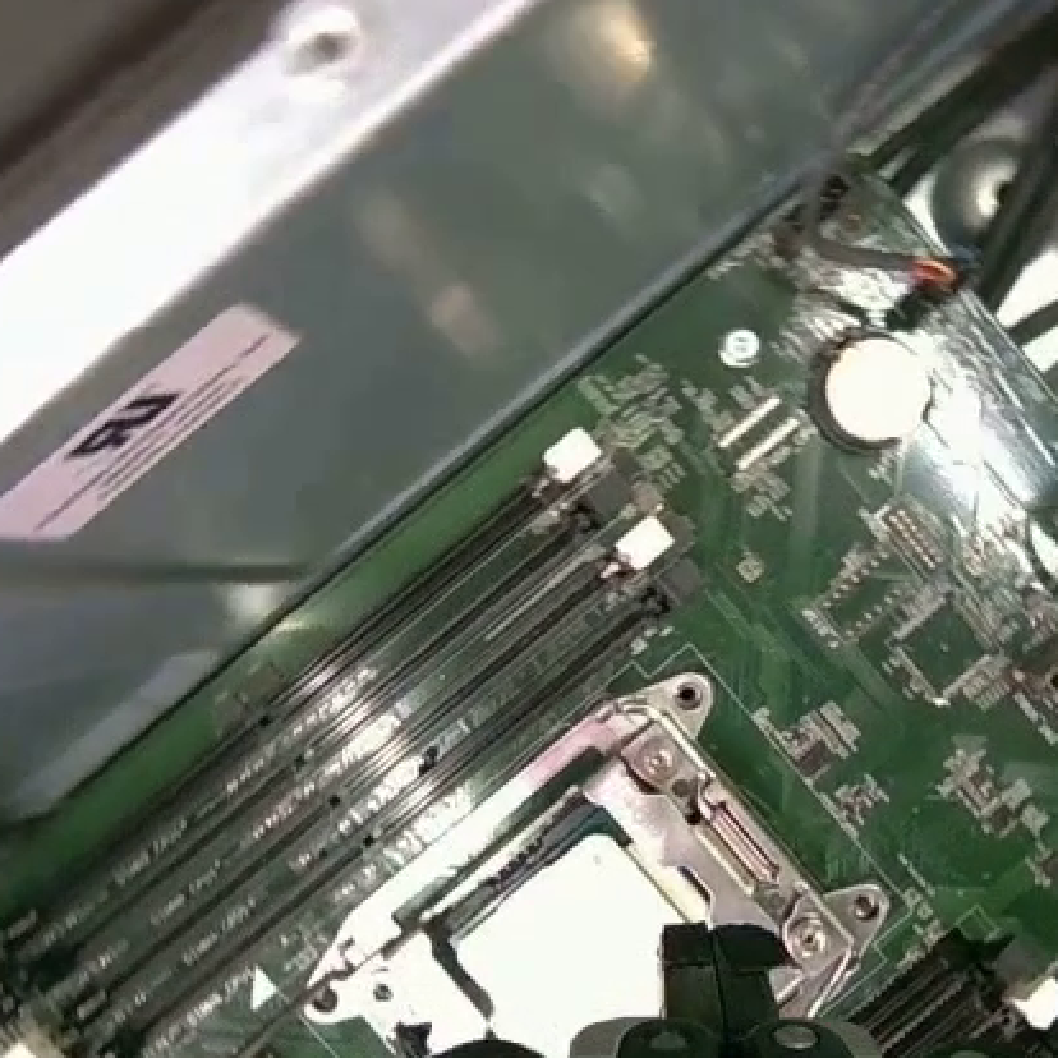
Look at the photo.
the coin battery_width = 0.02 m
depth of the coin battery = 0.20 m
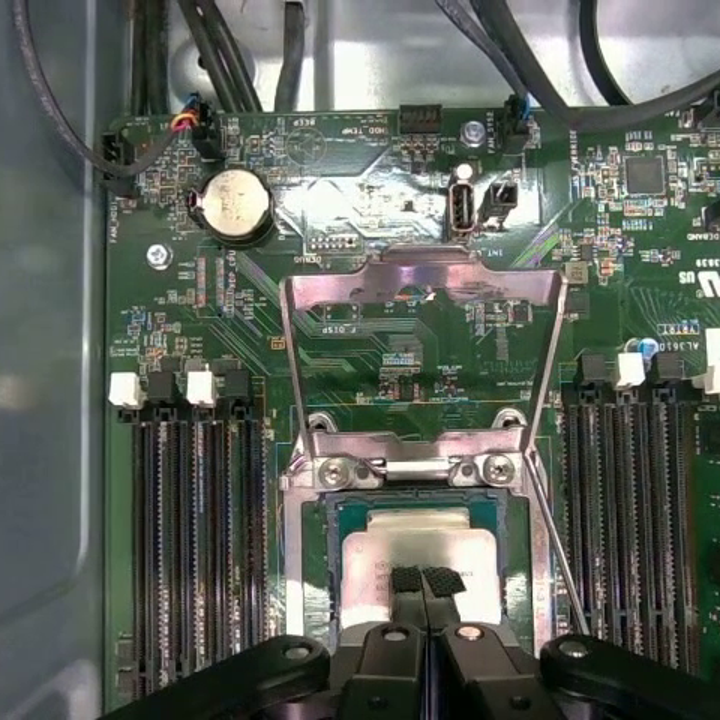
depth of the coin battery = 0.17 m
